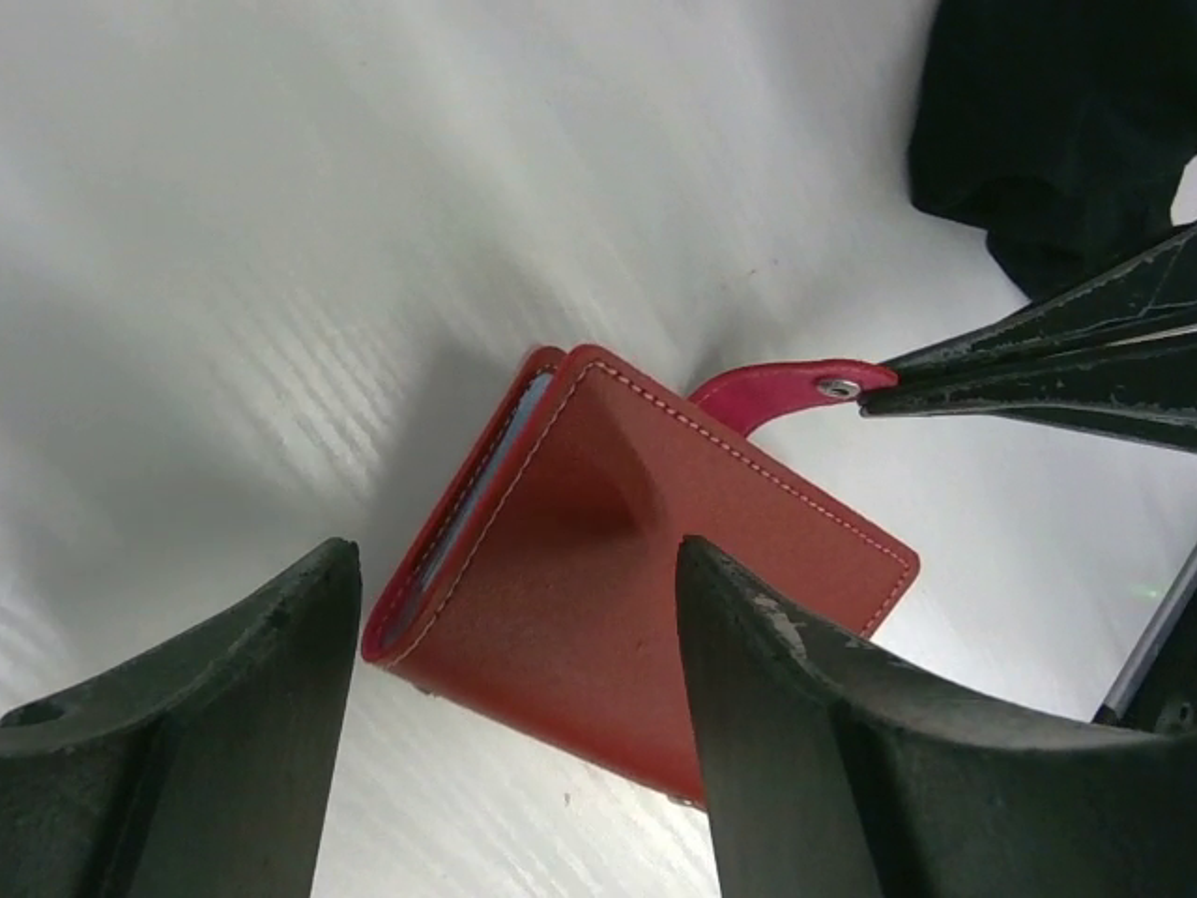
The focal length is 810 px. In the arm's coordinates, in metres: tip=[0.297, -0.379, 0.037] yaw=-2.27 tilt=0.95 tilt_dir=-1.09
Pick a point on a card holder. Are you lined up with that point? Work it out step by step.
Card holder: pixel (655, 599)
Spot straight below the gripper: (510, 550)
Gap right in the image ≈ 0.032 m
Gap up in the image ≈ -0.013 m
Image right, in the arm's axes = (cos(yaw), sin(yaw)) = (cos(-2.27), sin(-2.27)) = (-0.644, -0.765)
Image up, in the arm's axes = (-sin(yaw), cos(yaw)) = (0.765, -0.644)
Move = gap right × image right + gap up × image up = 0.032 × (-0.644, -0.765) + (-0.013) × (0.765, -0.644) = (-0.031, -0.016) m
Goal = tip + move = (0.297, -0.379) + (-0.031, -0.016) = (0.266, -0.395) m
Length of the move = √((-0.031)² + (-0.016)²) = 0.035 m
Lined up (within 0.02 m)? 0.035 ≥ 0.02, so no
